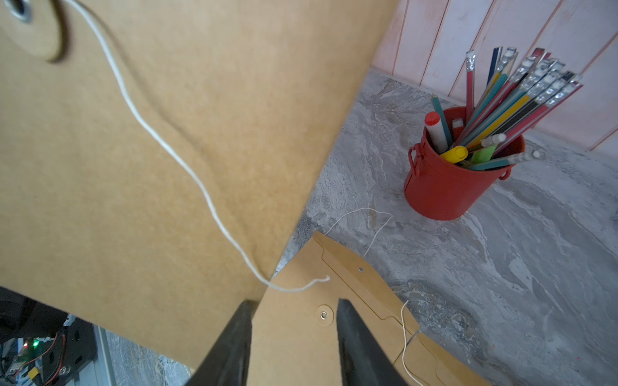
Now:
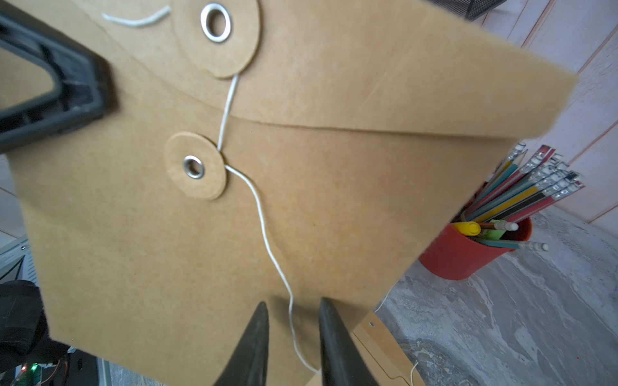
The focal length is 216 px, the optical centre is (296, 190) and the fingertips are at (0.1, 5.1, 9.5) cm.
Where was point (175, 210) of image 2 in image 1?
[31, 87]
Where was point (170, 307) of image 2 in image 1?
[85, 238]
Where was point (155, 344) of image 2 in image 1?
[88, 285]
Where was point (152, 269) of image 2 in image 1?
[48, 186]
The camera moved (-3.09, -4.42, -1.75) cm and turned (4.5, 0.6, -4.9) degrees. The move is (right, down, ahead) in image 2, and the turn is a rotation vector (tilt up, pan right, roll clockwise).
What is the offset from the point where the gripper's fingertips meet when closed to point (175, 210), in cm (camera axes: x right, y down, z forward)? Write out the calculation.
Match in image 1: (31, 87)
Lens distortion: small
Without the rotation = (31, 87) rotated by (-4.5, -0.6, 4.9) degrees = (44, 85)
Disparity in x = 44 − 175 = -131 px
Pixels from centre = 44 − 296 = -252 px
Depth = (focal length × move right − pixels from centre × move ahead) ÷ disparity = (216 × (-3.09) − (-252) × (-1.75)) ÷ (-131) = (-667.44 − 441) ÷ (-131) = -1108.44 ÷ (-131) = 8.5 cm
Right of the camera = (x − centre x) × depth ÷ focal length = (175 − 296) × 8.5 ÷ 216 = -4.8 cm
Down from the camera = (y − centre y) × depth ÷ focal length = (210 − 190) × 8.5 ÷ 216 = 0.8 cm
Offset = (right, down, depth) − fingertips = (-4.8, 0.8, 8.5) − (0.1, 5.1, 9.5) = (-4.9, -4.3, -1.0) cm
Is that point where the fingertips would close? no
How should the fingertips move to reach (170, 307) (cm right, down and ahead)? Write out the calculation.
Match in image 1: (85, 238)
Lens distortion: small
Without the rotation = (85, 238) rotated by (-4.5, -0.6, 4.9) degrees = (73, 238)
Disparity in x = 73 − 170 = -97 px
Pixels from centre = 73 − 296 = -223 px
Depth = (focal length × move right − pixels from centre × move ahead) ÷ disparity = (216 × (-3.09) − (-223) × (-1.75)) ÷ (-97) = (-667.44 − 390.25) ÷ (-97) = -1057.69 ÷ (-97) = 10.9 cm
Right of the camera ≈ -6.4 cm
Down from the camera ≈ 5.5 cm
Offset = (right, down, depth) − fingertips = (-6.4, 5.5, 10.9) − (0.1, 5.1, 9.5) = (-6.5, 0.4, 1.4) cm
Is that point where the fingertips would close? no
